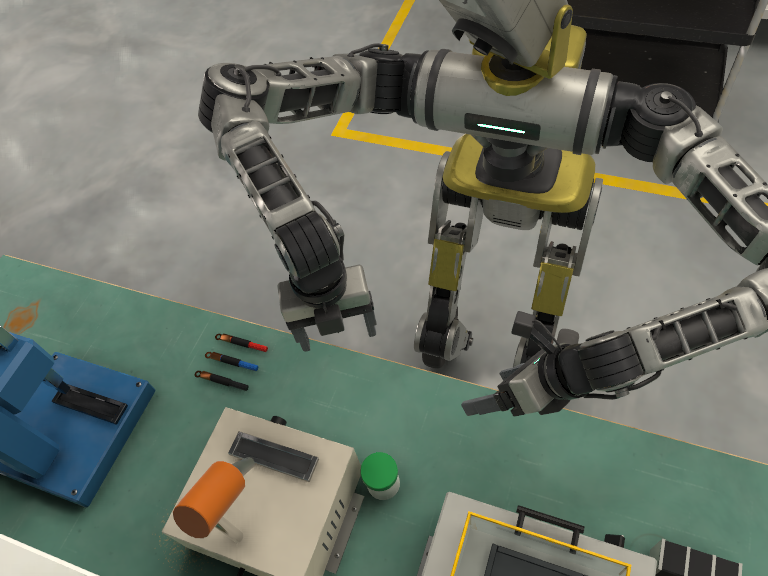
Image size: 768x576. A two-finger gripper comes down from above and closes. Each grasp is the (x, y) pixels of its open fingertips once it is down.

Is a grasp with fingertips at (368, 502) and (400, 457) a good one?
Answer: Yes

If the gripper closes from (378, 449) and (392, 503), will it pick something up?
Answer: Yes

